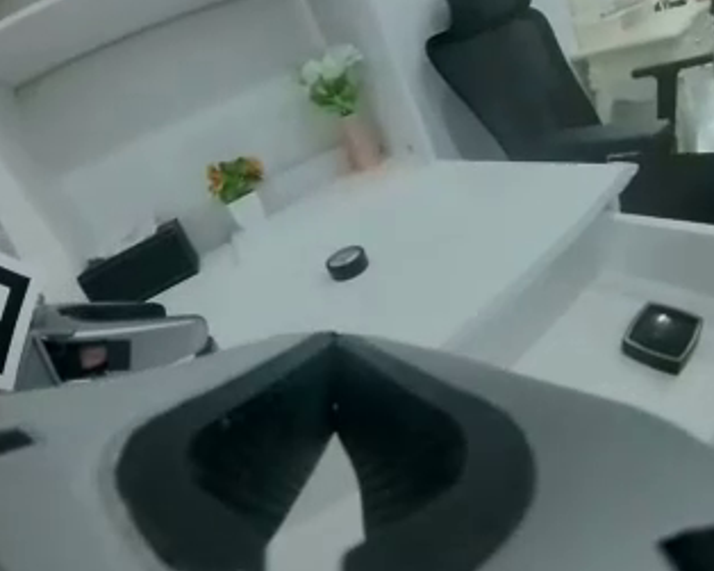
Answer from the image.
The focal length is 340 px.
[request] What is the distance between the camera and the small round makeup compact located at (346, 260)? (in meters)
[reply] 0.394 m
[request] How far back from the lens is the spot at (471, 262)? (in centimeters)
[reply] 32.8 cm
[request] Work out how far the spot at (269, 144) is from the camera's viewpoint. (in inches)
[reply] 28.2 in
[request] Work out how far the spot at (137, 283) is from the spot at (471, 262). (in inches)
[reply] 22.2 in
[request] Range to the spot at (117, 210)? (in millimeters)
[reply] 627 mm
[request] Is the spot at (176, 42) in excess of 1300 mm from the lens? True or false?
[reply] false
